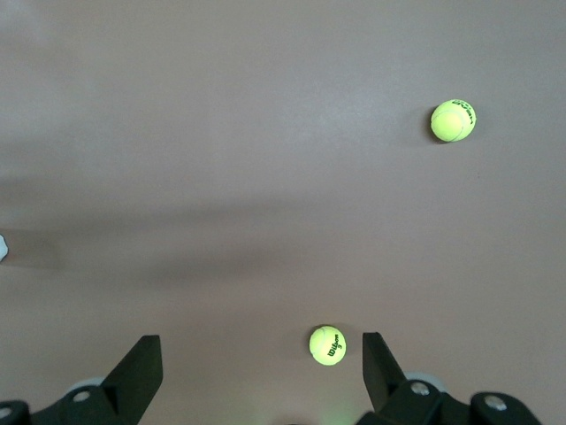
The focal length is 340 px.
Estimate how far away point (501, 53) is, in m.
0.568
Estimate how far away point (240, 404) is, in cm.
71.3
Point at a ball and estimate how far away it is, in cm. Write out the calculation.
Position in the image: (453, 119)
Edges: (453, 99), (453, 141)
Size in the image = 141 − 99 = 42 px
Actual size ≈ 6.5 cm
Depth = focal length × actual size ÷ size in the image = 340 × 6.5 ÷ 42 = 52.6 cm
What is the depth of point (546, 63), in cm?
56.8
